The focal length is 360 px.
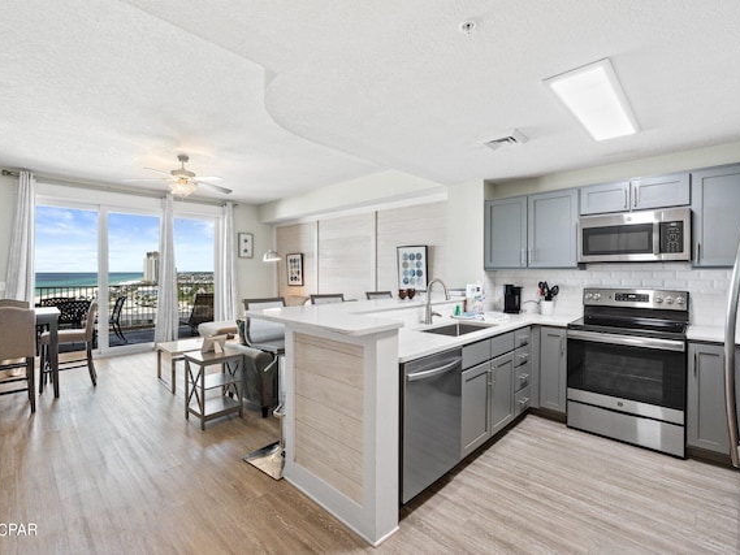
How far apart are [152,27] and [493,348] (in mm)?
3022

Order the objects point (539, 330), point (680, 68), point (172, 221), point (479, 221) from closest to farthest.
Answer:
point (680, 68), point (539, 330), point (479, 221), point (172, 221)

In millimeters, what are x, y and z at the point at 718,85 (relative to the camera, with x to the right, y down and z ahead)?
(1986, -1098, 2107)

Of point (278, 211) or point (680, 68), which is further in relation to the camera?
point (278, 211)

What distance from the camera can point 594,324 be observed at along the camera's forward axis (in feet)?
10.4

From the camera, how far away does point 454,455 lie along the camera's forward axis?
232 cm

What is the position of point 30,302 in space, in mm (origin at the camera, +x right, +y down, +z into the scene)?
(-4653, 339, 4798)

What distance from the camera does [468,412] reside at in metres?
2.48

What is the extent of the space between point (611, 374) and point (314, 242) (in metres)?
5.13

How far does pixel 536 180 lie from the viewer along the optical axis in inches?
161

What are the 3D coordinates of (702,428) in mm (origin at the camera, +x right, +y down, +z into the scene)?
(2352, 1068, 2609)

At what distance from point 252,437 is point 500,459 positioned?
6.27 feet

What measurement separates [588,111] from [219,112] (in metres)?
2.84

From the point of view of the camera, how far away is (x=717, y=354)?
8.43 feet

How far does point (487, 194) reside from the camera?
4.22 meters

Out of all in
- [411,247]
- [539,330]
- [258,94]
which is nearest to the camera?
[258,94]

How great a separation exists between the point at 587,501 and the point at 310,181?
4952 mm

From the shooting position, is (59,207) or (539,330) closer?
(539,330)

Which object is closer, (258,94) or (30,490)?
(30,490)

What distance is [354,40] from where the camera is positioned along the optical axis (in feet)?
5.48

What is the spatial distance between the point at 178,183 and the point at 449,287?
3394 millimetres

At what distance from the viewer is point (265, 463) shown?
246cm

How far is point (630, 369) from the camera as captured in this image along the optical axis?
2878 millimetres
